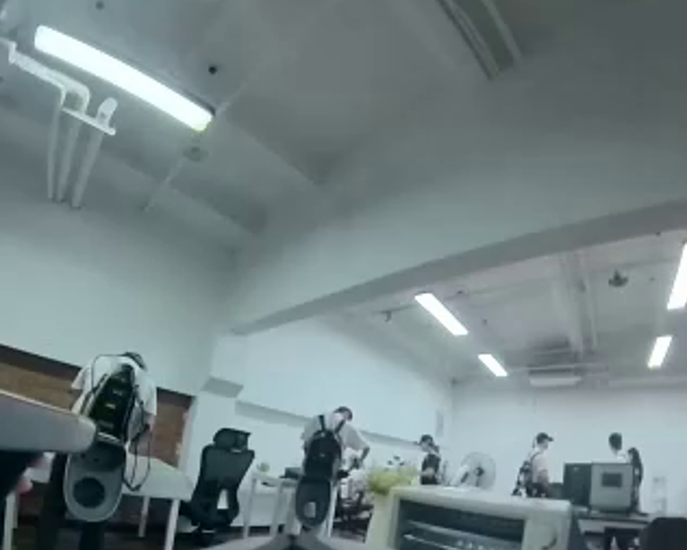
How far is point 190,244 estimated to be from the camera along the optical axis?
10.778 ft

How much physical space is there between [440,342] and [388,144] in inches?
159.68

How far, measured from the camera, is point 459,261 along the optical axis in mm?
1829

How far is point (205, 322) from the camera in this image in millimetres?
3157

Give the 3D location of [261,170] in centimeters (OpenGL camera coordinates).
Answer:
(-71.2, 96.3, -297.1)

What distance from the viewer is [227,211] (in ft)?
10.616

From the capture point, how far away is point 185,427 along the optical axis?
2725mm

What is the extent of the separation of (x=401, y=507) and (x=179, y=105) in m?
2.369

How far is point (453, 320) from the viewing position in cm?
394.9

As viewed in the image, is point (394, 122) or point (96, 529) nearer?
point (96, 529)

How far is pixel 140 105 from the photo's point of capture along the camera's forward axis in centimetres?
228.8

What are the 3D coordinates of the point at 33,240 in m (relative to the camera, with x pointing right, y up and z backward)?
(-2.612, 0.485, -2.187)

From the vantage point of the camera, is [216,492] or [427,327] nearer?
[216,492]

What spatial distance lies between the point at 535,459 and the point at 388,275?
143.73 inches

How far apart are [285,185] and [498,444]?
18.194 ft

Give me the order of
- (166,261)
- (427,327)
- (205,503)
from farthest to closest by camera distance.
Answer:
1. (427,327)
2. (166,261)
3. (205,503)

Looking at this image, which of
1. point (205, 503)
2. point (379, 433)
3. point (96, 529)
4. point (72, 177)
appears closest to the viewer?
point (96, 529)

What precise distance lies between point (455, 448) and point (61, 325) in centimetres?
645.3

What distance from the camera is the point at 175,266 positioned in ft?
10.173

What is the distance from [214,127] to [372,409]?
4.081 metres

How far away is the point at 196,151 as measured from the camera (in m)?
2.241

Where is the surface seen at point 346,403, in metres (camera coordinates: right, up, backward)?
(0.070, -1.739, -4.241)

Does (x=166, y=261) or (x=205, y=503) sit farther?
(x=166, y=261)
